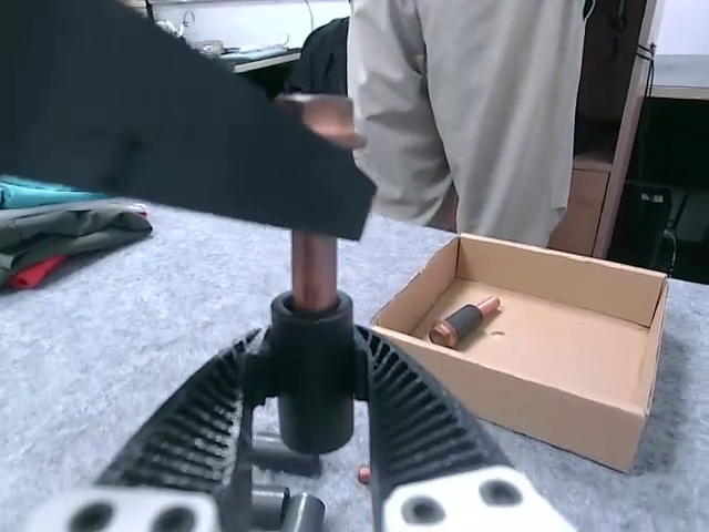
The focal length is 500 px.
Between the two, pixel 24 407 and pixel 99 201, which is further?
pixel 99 201

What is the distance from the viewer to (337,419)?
12.8 centimetres

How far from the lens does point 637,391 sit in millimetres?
287

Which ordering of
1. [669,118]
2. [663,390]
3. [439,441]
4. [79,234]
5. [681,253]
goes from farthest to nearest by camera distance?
1. [681,253]
2. [669,118]
3. [79,234]
4. [663,390]
5. [439,441]

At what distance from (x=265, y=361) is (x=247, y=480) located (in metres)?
0.030

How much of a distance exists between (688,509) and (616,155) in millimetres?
812

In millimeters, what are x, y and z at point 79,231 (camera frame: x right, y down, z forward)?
(-252, -25, 472)

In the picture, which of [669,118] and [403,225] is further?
[669,118]

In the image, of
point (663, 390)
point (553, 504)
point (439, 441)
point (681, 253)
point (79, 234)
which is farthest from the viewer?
point (681, 253)

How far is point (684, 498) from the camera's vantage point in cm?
23.6

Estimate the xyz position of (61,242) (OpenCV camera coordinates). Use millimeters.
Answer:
(-263, -14, 462)

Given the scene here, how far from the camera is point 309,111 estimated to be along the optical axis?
0.329 ft

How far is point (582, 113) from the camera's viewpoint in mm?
969

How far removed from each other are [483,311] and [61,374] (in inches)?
11.49

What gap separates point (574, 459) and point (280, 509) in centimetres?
15.0

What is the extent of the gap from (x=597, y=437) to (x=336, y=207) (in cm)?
21.3

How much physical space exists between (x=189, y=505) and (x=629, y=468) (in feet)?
0.803

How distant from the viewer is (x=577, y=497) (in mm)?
241

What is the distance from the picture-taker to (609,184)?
924mm

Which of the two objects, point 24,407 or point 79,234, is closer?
point 24,407

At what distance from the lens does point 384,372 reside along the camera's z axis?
110 mm

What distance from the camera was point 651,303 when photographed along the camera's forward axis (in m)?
0.340

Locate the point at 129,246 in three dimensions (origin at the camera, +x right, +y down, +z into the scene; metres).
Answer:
(-0.217, -0.011, 0.499)
